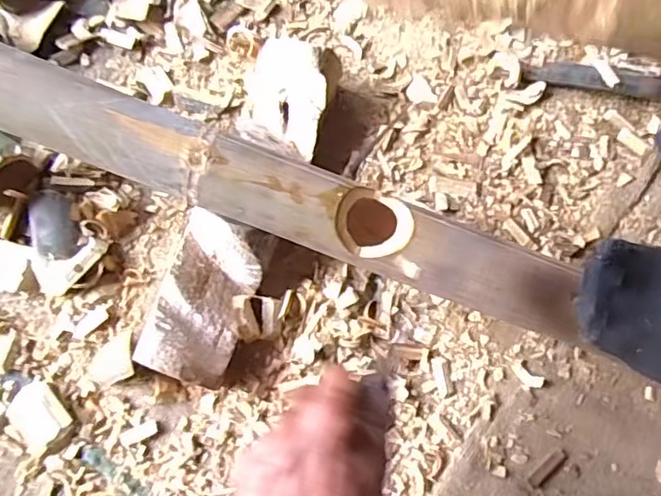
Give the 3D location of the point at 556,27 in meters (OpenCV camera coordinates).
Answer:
(0.129, -0.126, 0.328)

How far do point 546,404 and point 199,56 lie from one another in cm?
43.3

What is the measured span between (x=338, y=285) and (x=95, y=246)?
0.206 m

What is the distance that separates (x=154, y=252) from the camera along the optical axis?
49.7cm

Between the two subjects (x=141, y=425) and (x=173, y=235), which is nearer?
(x=141, y=425)

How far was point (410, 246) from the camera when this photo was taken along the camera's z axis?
0.413 m

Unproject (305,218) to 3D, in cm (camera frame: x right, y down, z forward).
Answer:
(-1.8, -2.1, 41.6)

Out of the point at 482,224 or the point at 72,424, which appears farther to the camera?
the point at 482,224

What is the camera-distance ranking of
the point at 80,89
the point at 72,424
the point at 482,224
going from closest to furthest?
the point at 80,89 < the point at 72,424 < the point at 482,224

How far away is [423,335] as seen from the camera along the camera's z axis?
0.479m

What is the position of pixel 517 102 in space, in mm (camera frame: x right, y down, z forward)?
(170, -132, 522)

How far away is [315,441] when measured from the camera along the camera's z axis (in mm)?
308

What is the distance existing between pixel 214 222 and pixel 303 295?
95 mm

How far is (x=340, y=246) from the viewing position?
42.3 centimetres

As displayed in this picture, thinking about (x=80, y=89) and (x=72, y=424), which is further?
(x=72, y=424)

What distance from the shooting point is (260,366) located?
47.5 centimetres

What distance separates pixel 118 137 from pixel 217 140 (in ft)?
0.223

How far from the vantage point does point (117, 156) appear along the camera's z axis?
0.411 metres

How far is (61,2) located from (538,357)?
0.533 m

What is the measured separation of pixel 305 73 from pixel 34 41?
0.258 m

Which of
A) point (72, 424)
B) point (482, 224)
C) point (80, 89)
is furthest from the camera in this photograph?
point (482, 224)

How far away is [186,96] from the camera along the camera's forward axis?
20.76 inches

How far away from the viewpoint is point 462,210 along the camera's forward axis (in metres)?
0.501
